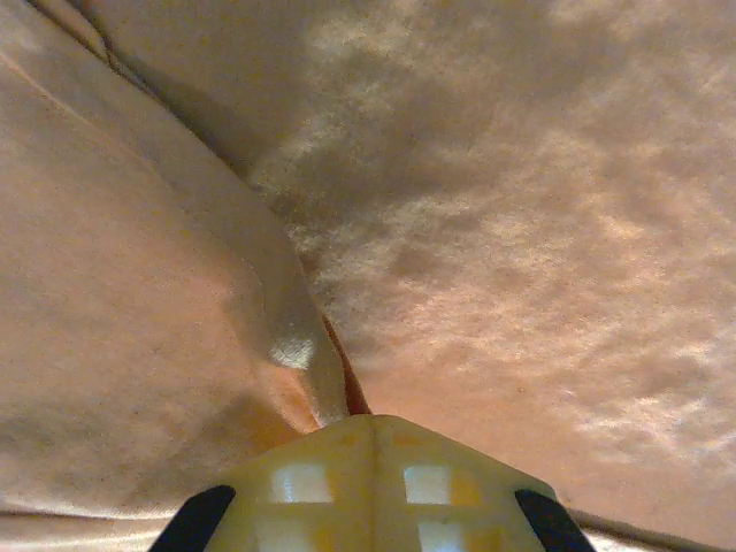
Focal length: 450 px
> Which is at less depth: pixel x=242, y=185 or pixel x=665, y=338?
pixel x=242, y=185
> Find the distance between pixel x=303, y=309 and pixel x=84, y=427. (Unit: centimetres) Digits only.
7.5
> Quick one: depth of pixel x=84, y=427, in centimetres? Digits only.
12.7
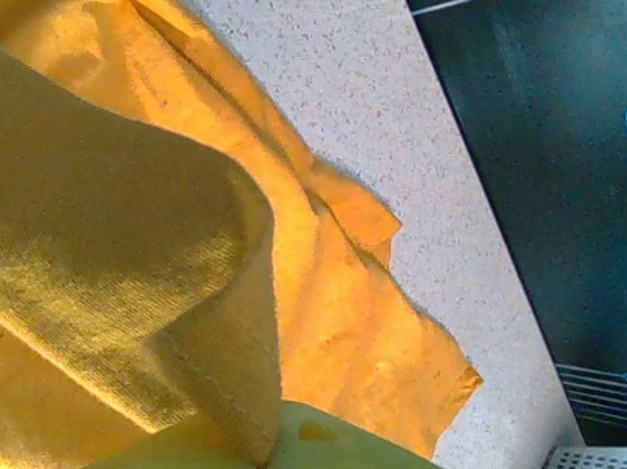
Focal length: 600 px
> Which is at less depth: pixel x=397, y=426 or pixel x=491, y=386?
pixel x=397, y=426
> Find the distance between pixel x=491, y=386 and pixel x=477, y=463. (Unit: centimetres) Digits only.
8.0
> Quick one: depth of pixel x=477, y=463, in centimetres? Digits only.
65.0
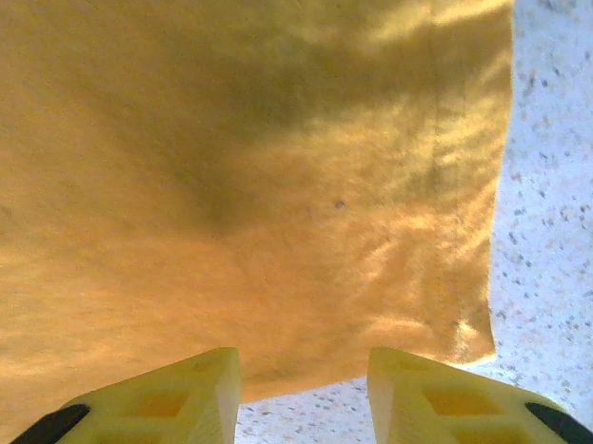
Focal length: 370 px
> Which is at less depth: pixel x=521, y=128 or pixel x=567, y=402?
pixel x=521, y=128
> Find the distance between pixel x=494, y=178 and pixel x=130, y=213. (Unit: centimetres) Digits only.
11.5
> Quick one: depth of pixel x=29, y=223, in centimetres? Digits only.
10.9
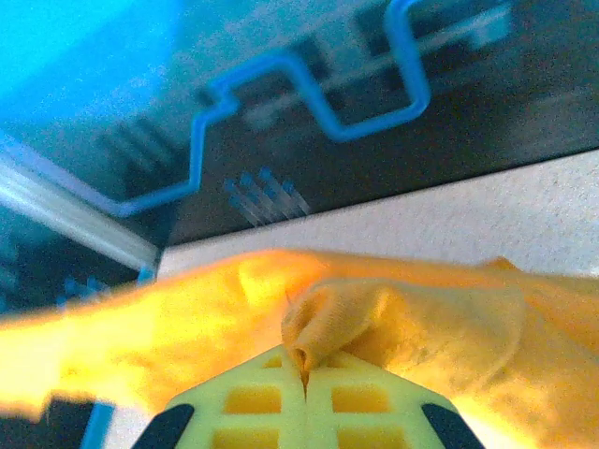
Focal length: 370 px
> Which is at less depth: pixel x=361, y=253 or pixel x=303, y=111?
pixel x=303, y=111
> Find the distance between pixel x=431, y=145 and pixel x=303, y=362. (Unit: centimetres) Digits only.
46.9
> Quick one: depth of pixel x=306, y=244, in centimetres? Digits only.
62.3
